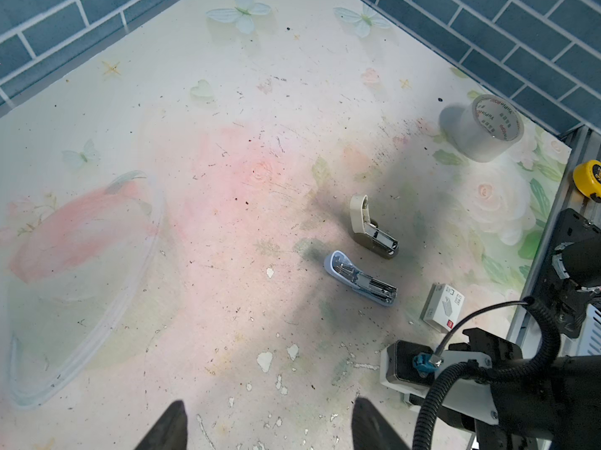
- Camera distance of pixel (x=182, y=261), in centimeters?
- The camera's distance to pixel (x=182, y=261) comes out to 33.6 cm.
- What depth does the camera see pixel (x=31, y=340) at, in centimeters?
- The depth of pixel (x=31, y=340) is 26.4 cm.
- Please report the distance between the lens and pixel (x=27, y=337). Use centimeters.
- In camera coordinates, pixel (x=27, y=337) has a depth of 26.4 cm.
